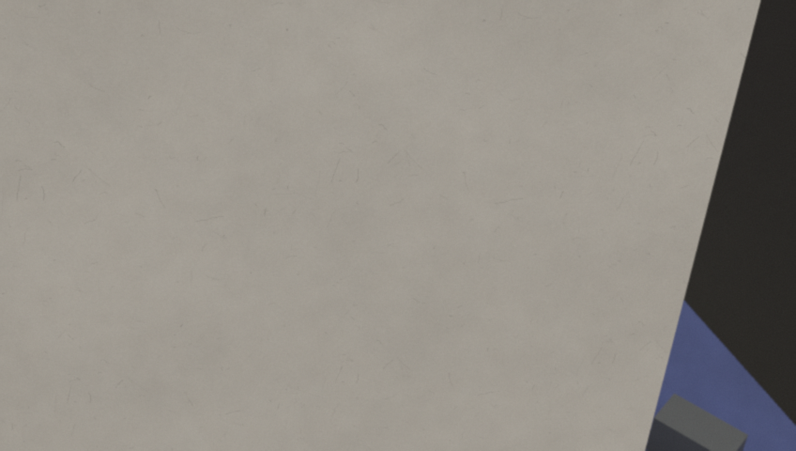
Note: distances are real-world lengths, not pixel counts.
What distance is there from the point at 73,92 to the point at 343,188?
0.237 feet

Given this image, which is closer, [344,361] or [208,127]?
[208,127]

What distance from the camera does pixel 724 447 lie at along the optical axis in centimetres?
82.4

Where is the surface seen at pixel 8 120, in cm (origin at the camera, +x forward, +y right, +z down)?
(29.0, -9.3, -2.5)

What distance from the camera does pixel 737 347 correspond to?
1.520 metres

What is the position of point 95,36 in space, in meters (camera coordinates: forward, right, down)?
(0.277, -0.069, -0.043)

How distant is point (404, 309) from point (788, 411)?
121.8 centimetres

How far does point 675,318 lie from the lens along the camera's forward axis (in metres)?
0.366

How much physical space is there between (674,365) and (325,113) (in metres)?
0.680

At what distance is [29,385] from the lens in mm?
353

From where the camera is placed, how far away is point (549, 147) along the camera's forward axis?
31.5cm

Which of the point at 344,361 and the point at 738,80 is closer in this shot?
the point at 738,80

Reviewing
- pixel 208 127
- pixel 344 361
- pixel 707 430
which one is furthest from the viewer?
pixel 707 430

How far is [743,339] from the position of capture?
1502 mm

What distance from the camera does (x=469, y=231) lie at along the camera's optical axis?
332 mm

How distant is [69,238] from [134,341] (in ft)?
0.140

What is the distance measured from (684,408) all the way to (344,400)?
20.77 inches

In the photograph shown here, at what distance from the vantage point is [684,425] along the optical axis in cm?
83.8

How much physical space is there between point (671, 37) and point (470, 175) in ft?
0.204

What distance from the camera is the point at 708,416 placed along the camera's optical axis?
84.4 cm

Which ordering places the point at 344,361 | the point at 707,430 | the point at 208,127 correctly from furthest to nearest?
the point at 707,430
the point at 344,361
the point at 208,127

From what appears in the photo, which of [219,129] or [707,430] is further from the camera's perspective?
[707,430]

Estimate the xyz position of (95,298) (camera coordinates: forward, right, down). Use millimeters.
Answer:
(333, -83, 20)
